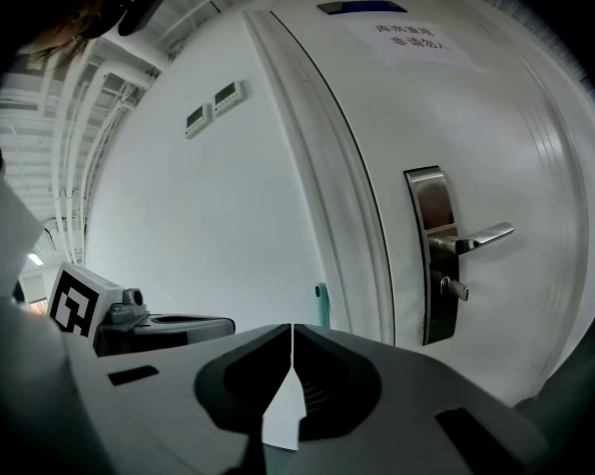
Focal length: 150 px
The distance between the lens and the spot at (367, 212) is 23.6 centimeters.
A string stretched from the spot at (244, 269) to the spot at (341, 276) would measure 19.5 centimeters.
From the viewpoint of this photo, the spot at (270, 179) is 28.0 centimeters away.
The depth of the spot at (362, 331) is 23.8 centimeters.
